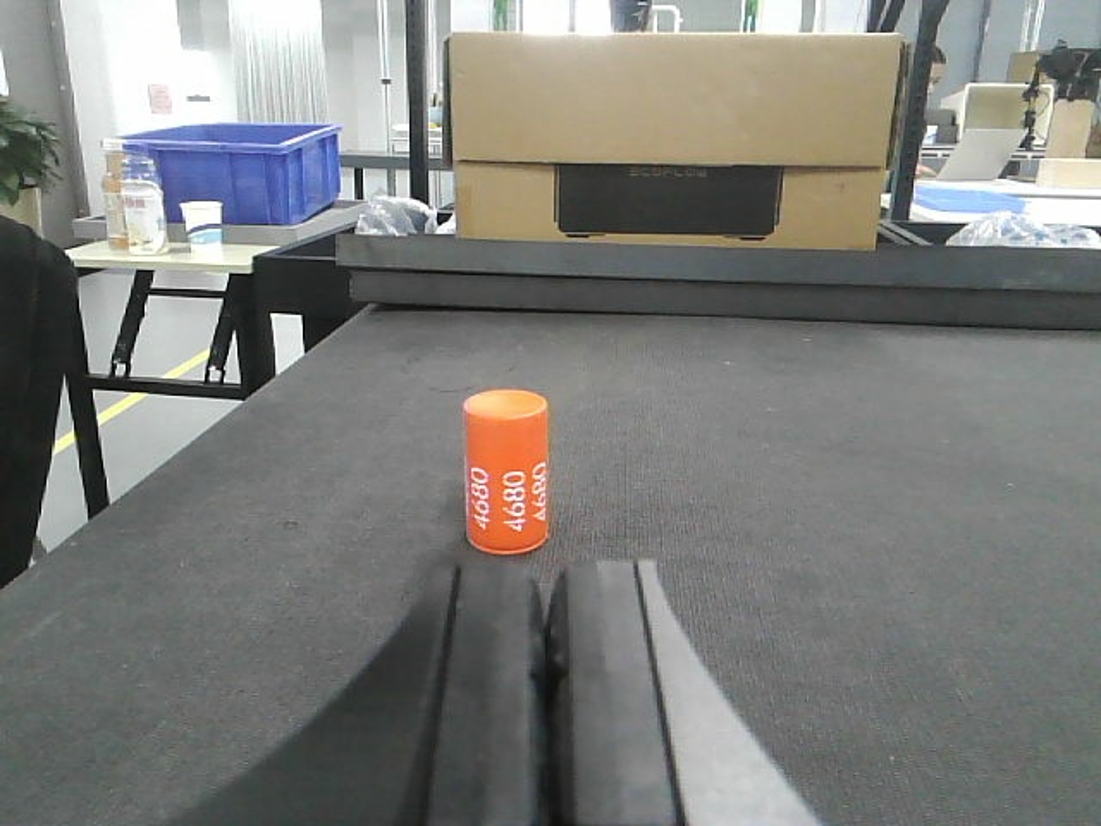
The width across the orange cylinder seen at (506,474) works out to 4.3 cm.
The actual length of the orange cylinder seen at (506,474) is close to 8.9 cm.
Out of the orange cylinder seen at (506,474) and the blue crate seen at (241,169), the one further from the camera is the blue crate.
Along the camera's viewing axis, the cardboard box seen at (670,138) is 90.7 cm out.
